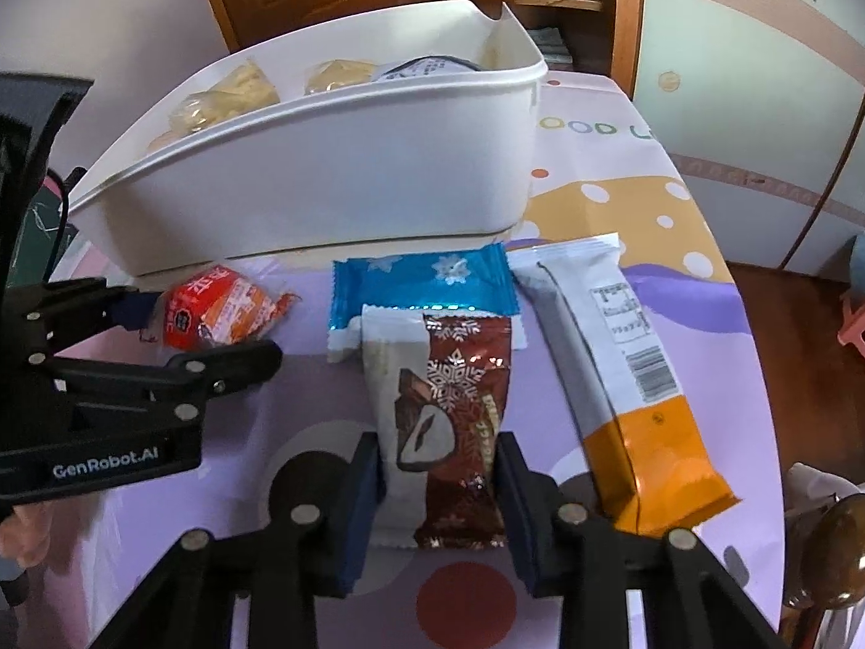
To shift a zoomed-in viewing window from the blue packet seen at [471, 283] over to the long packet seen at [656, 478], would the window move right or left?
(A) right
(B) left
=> (A)
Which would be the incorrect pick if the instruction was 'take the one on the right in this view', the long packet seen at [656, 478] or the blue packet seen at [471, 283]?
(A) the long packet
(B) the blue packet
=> (B)
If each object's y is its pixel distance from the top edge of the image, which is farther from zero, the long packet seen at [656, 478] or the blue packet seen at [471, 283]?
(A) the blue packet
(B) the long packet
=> (B)
